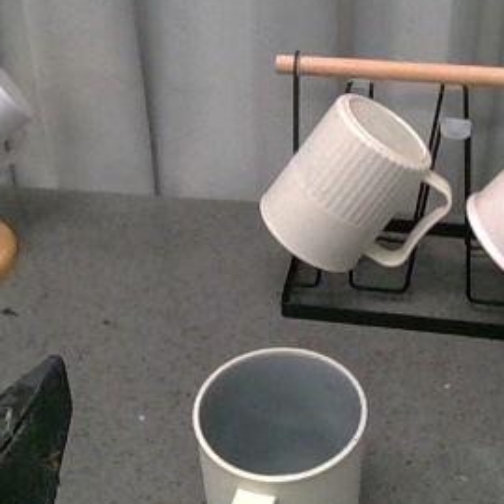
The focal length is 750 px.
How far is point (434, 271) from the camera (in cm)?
59.6
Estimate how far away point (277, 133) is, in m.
0.641
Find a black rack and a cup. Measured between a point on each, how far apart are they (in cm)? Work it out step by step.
Black rack: pixel (450, 288), depth ≈ 57.9 cm
Cup: pixel (280, 415), depth ≈ 38.6 cm
Difference across the image ≈ 13.5 cm
Depth difference = 57.9 - 38.6 = 19.3 cm
Straight-line distance = √(difference across the image² + depth difference²) = √(13.5² + 19.3²) = 23.6 cm
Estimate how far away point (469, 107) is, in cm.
56.6
